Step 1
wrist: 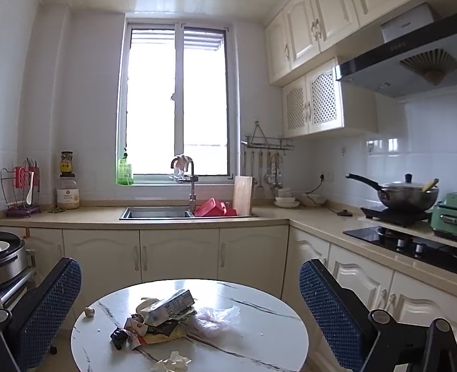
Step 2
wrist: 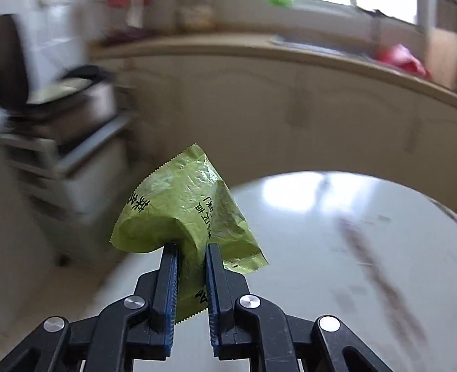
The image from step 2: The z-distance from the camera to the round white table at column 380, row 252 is 23.7 centimetres.
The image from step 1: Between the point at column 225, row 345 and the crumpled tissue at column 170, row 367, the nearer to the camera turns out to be the crumpled tissue at column 170, row 367.
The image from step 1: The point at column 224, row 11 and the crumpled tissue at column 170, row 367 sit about 231.0 centimetres from each other.
